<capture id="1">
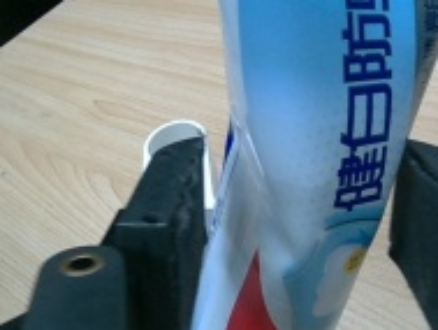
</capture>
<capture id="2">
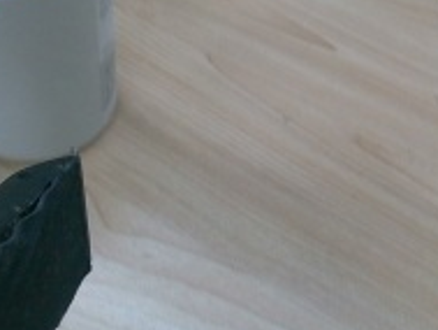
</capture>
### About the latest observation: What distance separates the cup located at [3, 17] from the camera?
Approx. 15.4 cm

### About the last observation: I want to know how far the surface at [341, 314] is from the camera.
Approx. 20.4 cm

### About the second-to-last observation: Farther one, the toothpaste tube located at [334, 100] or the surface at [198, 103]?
The surface at [198, 103]

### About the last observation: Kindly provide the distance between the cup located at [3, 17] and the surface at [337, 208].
Approx. 15.5 cm

